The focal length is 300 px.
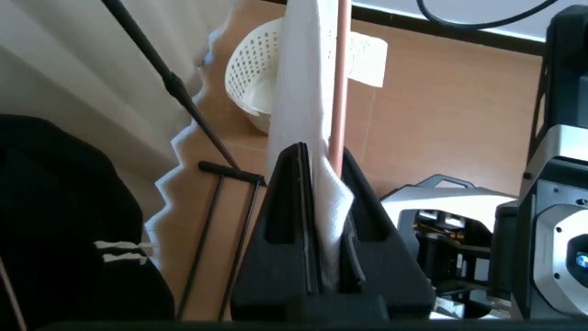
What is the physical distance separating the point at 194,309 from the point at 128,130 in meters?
0.74

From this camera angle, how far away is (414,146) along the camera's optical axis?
4.329ft

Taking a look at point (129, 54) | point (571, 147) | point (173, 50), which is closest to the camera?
point (571, 147)

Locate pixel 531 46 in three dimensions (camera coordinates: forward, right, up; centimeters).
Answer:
(133.0, 108.8, 54.3)

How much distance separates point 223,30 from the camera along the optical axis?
151.9 centimetres

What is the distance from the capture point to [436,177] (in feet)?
3.57

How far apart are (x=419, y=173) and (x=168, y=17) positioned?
1150 millimetres

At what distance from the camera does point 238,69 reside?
3.919 feet

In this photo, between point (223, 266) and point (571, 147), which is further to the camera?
point (223, 266)

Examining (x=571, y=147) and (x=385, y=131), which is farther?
(x=385, y=131)

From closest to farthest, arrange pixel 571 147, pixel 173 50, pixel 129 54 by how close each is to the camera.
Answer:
pixel 571 147 → pixel 129 54 → pixel 173 50

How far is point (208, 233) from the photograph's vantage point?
1247mm

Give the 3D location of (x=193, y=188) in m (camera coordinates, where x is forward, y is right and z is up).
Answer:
(1.302, -0.431, -0.096)

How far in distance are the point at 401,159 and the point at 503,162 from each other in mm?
442

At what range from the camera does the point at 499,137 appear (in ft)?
4.30

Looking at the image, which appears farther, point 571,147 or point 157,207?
point 157,207

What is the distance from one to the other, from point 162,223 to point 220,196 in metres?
0.27

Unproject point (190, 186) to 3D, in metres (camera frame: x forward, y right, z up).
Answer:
(1.305, -0.444, -0.088)

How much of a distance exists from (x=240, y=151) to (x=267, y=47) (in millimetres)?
466

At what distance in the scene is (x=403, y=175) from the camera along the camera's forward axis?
1.29 meters

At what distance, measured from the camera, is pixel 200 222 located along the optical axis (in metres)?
1.26

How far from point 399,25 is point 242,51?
2.657 ft

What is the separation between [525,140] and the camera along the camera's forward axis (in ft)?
4.28
